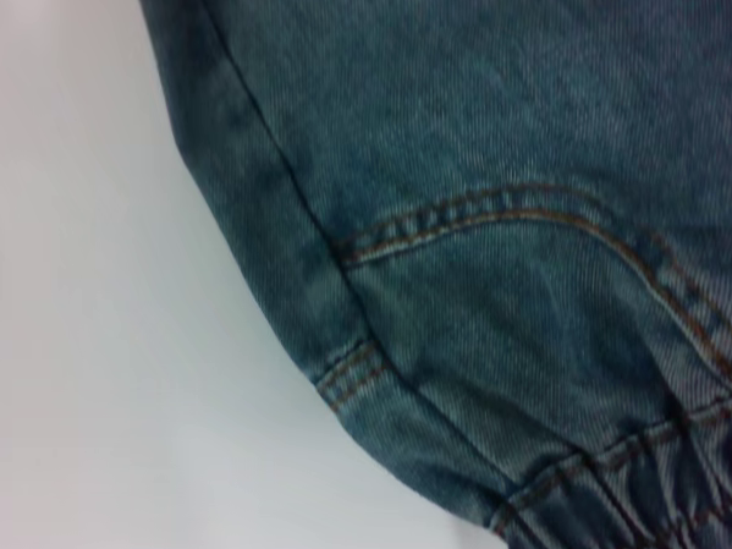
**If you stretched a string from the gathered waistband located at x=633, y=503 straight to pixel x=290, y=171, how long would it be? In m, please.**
roughly 0.13 metres

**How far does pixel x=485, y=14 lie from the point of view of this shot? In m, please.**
roughly 0.21 metres

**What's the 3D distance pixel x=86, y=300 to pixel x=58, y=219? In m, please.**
roughly 0.03 metres

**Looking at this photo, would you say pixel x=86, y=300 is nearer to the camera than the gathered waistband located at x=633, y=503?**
no

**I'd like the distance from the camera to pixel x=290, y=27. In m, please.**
roughly 0.23 metres

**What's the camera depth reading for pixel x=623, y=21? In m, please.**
roughly 0.20 metres

